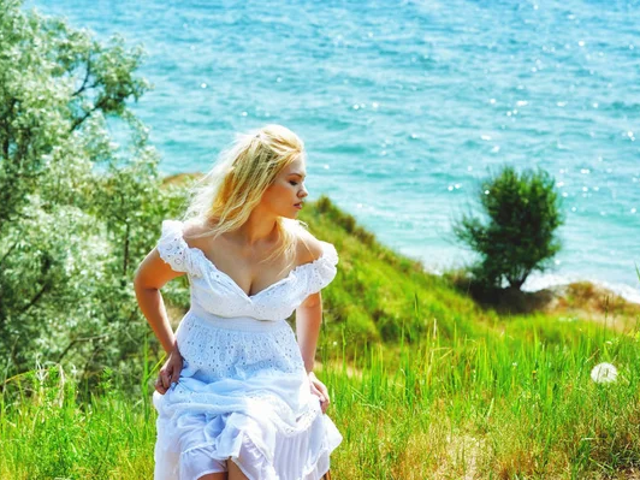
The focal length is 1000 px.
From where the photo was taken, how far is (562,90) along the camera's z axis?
28.9m

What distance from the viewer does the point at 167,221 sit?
3.44 m

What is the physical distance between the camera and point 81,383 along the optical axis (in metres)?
10.2

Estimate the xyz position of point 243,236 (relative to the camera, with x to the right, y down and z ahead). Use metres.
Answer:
(-0.27, -0.01, 3.52)

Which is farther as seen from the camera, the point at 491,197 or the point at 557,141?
the point at 557,141

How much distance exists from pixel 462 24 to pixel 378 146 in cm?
1177

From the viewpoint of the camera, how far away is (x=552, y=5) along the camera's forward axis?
37.3 metres

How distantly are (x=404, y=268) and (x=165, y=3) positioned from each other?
23671 millimetres

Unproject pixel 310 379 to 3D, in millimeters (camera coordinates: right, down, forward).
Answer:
(-32, 498, 3584)

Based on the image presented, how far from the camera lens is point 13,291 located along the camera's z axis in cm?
925

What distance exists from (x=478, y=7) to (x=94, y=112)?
27321 millimetres

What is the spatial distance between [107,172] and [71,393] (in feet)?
21.6

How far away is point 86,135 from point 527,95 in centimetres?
2081

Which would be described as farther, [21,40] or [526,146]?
[526,146]

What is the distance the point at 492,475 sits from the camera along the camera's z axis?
3.84 m

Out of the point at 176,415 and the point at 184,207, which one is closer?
the point at 176,415

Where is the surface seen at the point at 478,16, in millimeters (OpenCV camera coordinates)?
(5615, -7943, 35659)

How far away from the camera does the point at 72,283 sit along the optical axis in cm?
908

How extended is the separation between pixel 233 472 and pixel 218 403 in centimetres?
24

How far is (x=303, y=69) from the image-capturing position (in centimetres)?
3028

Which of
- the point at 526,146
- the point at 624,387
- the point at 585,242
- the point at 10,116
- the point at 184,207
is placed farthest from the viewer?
the point at 526,146

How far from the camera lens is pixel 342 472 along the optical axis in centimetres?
399

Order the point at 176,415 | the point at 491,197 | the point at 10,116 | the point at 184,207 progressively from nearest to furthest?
1. the point at 176,415
2. the point at 10,116
3. the point at 184,207
4. the point at 491,197
